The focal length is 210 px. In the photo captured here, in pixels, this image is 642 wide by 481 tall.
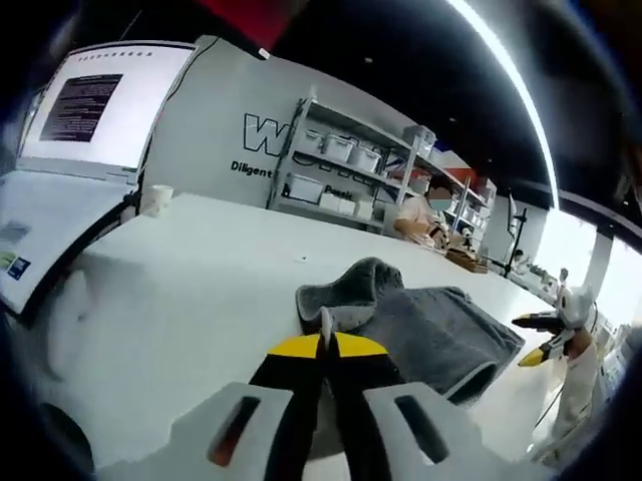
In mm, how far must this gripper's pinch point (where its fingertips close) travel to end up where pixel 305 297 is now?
186

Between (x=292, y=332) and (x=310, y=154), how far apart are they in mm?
2102

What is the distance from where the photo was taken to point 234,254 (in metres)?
0.419

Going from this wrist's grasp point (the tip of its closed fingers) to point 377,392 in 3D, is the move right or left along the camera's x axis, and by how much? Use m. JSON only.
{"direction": "right", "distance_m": 0.020}

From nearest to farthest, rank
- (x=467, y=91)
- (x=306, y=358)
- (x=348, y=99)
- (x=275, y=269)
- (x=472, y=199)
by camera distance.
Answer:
(x=306, y=358)
(x=275, y=269)
(x=467, y=91)
(x=348, y=99)
(x=472, y=199)

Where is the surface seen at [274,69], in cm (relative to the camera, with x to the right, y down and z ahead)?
(-66.6, -223.5, 204.6)

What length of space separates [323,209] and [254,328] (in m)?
2.262

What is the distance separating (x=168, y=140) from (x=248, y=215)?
2.169 m

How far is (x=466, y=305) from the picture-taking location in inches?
18.81

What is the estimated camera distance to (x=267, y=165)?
8.246 ft

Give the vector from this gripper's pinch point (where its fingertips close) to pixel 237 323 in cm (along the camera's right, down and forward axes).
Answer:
(-10.5, 5.1, 10.5)

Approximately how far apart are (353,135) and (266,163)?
130.2cm

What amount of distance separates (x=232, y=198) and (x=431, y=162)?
2858 mm

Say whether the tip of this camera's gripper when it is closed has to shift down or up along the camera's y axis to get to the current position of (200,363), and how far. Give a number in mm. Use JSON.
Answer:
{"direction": "down", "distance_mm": 67}

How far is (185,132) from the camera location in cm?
189.2

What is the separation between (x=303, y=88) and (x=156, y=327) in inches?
118.72

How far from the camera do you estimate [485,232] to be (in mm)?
4406

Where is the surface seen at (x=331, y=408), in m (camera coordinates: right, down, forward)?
(0.006, 0.151, 0.146)

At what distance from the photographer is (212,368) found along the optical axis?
15.2 centimetres

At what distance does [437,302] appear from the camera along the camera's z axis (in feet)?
1.531

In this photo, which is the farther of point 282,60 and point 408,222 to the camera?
point 282,60

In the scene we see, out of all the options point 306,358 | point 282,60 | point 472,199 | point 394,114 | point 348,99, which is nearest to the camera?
point 306,358

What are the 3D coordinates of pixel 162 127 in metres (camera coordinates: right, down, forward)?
(-1.946, -1.341, 1.685)

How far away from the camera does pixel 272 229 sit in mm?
694

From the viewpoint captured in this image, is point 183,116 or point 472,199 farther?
point 472,199

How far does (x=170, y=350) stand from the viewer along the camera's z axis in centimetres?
14.5

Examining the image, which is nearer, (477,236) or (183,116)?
(183,116)
